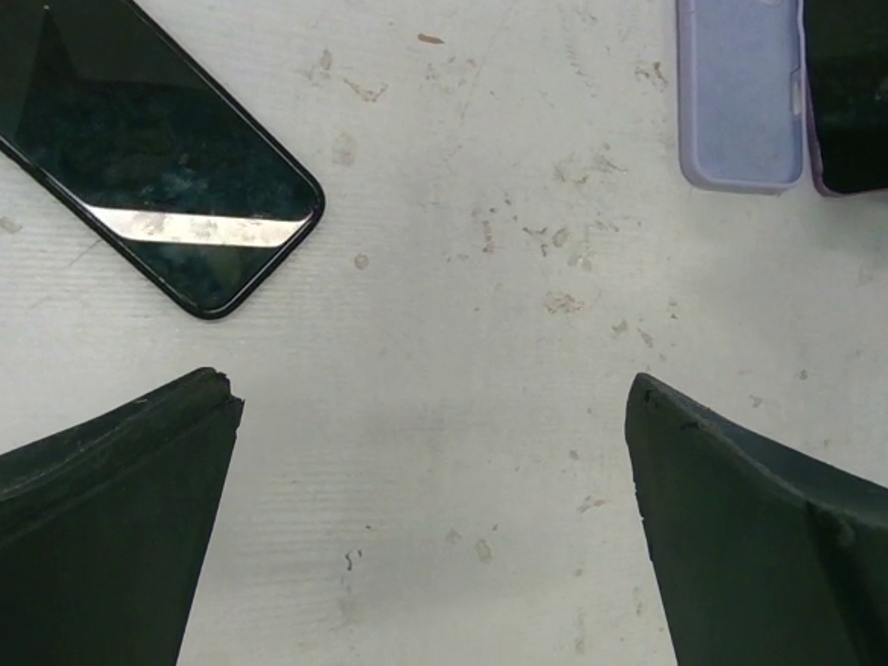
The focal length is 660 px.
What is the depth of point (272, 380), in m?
0.278
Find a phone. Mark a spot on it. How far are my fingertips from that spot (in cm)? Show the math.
Where the fingertips would meet: at (424, 384), depth ≈ 14.9 cm
Phone: at (37, 50), depth ≈ 24.4 cm
Ahead = object depth − fingertip depth = 24.4 − 14.9 = 9.5 cm
Right of the fingertips ≈ -14.9 cm
Down from the fingertips ≈ -11.4 cm
Total distance = √(ahead² + right² + down²) = √(9.5² + (-14.9)² + (-11.4)²) = 21.0 cm
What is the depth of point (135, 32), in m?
0.256
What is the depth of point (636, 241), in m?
0.338
